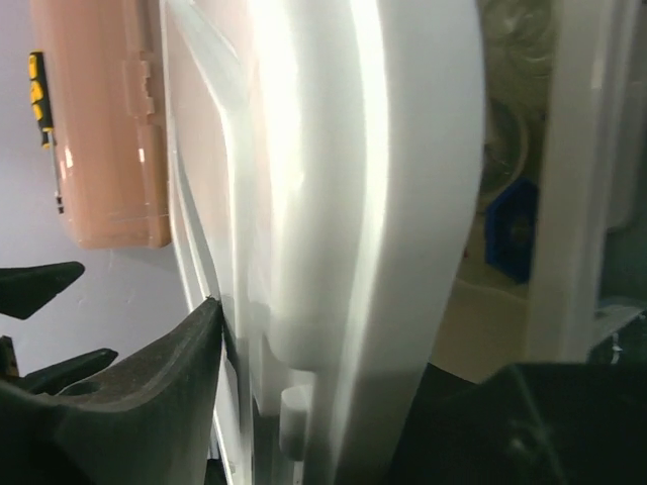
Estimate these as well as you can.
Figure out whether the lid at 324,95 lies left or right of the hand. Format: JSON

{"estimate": "right"}

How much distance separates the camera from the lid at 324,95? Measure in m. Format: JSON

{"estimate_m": 0.058}

